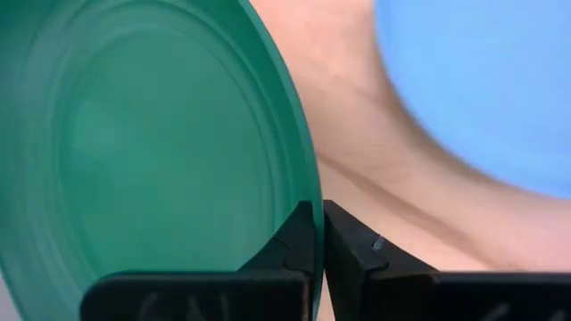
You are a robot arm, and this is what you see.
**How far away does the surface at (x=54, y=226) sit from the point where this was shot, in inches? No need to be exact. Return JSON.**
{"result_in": 7}

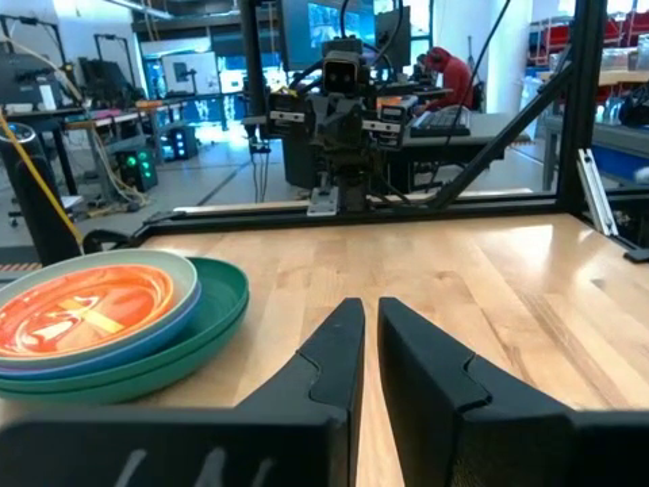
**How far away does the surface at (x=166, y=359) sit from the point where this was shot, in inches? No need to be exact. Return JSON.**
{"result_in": 14}

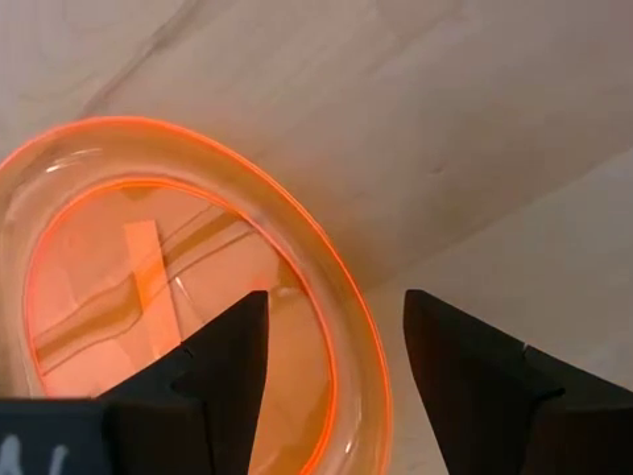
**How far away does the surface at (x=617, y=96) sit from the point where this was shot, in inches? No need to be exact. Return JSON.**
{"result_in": 4}

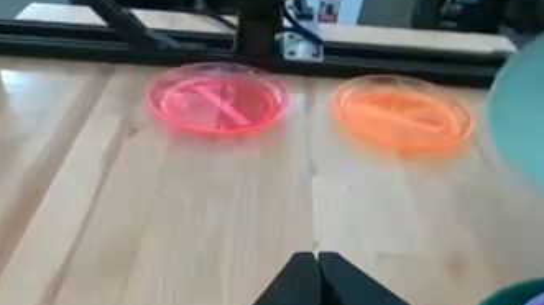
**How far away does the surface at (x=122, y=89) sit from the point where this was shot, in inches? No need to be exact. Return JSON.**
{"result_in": 24}

